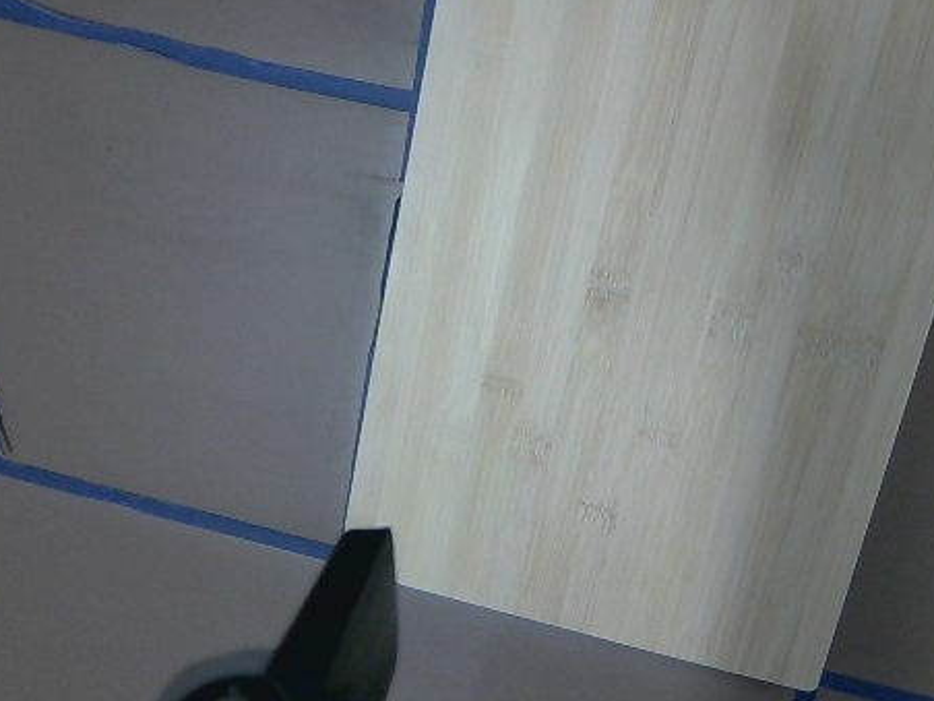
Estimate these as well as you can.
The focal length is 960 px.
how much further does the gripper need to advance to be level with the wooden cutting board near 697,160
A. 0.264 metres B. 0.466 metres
A

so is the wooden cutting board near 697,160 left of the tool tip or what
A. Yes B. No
B

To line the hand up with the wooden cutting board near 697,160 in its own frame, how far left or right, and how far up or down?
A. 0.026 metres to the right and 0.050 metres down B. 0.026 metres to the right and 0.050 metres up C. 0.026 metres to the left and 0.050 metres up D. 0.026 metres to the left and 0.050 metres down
B

